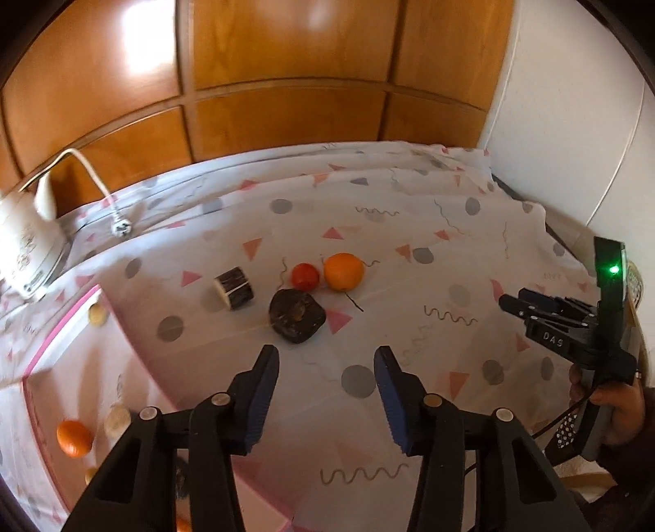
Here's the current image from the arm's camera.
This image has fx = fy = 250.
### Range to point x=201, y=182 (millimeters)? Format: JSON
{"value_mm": 357}

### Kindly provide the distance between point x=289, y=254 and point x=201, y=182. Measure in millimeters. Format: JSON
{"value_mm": 223}

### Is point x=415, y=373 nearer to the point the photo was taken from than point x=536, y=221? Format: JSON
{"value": true}

